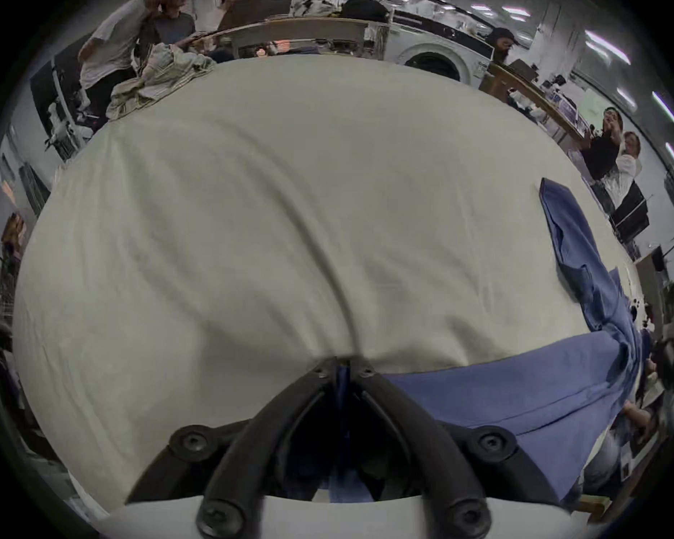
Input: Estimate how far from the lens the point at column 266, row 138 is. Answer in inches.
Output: 6.0in.
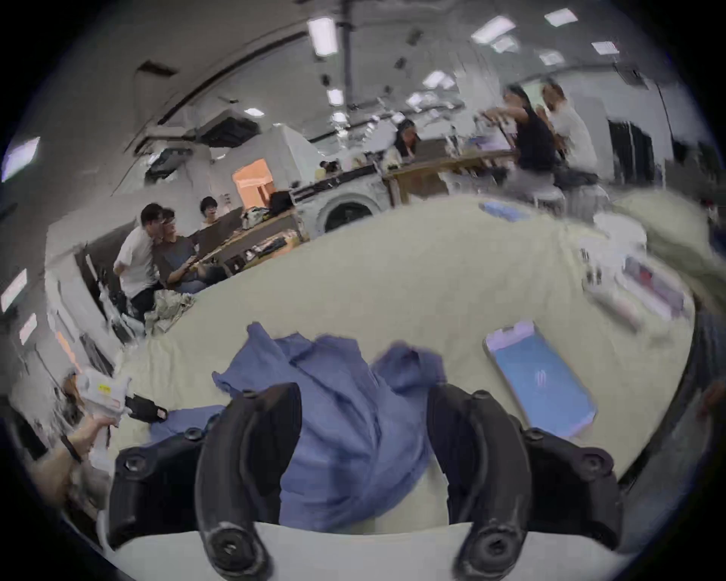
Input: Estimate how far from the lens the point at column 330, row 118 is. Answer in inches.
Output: 231.1in.
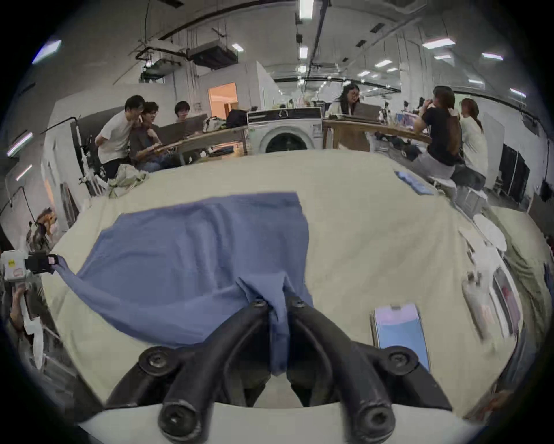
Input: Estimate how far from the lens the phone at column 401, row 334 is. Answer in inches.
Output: 5.0in.
